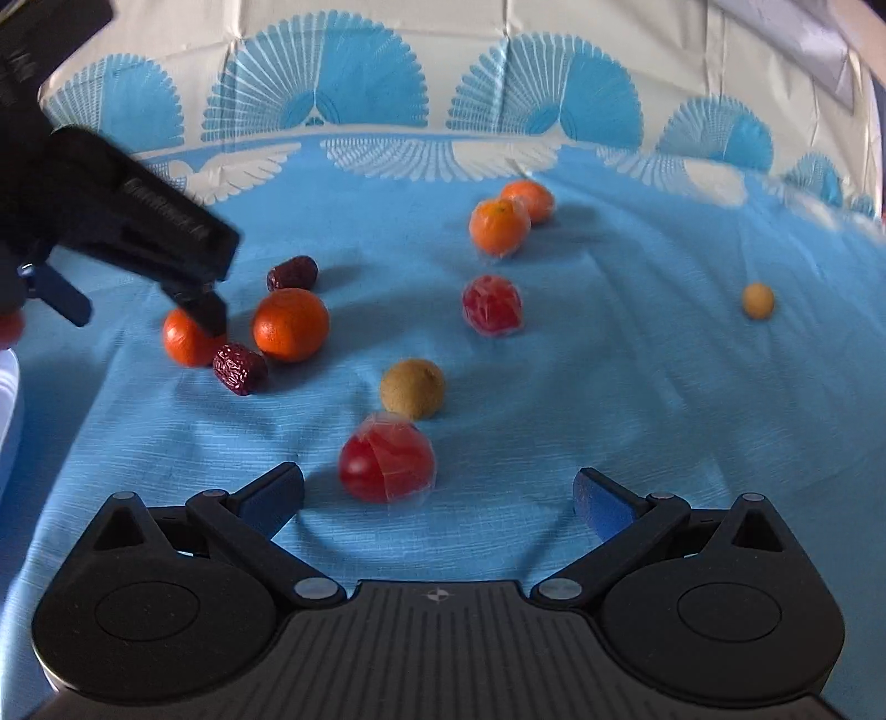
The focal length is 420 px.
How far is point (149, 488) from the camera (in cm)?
12.7
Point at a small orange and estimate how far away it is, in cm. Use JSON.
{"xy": [290, 323], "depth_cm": 16.9}
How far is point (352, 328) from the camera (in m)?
0.196
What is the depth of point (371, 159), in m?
0.368
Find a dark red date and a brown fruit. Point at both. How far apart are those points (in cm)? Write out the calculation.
Dark red date: at (241, 368), depth ≈ 16.2 cm
Brown fruit: at (413, 386), depth ≈ 15.3 cm
Offset in the image plane ≈ 7.5 cm
Depth offset = 16.2 - 15.3 = 0.9 cm
Straight-line distance = √(offset in the image plane² + depth offset²) = √(7.5² + 0.9²) = 7.6 cm
